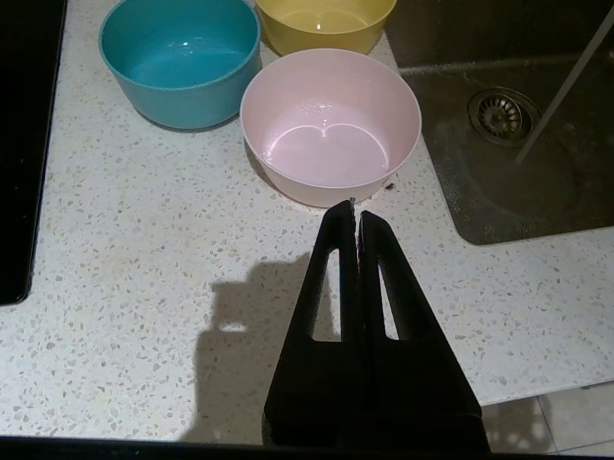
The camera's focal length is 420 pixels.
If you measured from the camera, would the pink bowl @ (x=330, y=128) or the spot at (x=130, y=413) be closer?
The spot at (x=130, y=413).

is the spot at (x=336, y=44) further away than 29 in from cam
No.

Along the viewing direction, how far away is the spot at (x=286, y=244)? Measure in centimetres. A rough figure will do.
28 cm.

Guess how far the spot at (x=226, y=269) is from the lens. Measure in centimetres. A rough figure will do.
27 cm.

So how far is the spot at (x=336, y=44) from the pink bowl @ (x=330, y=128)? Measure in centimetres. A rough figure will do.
7 cm.

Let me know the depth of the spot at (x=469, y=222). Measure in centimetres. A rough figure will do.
30 cm.

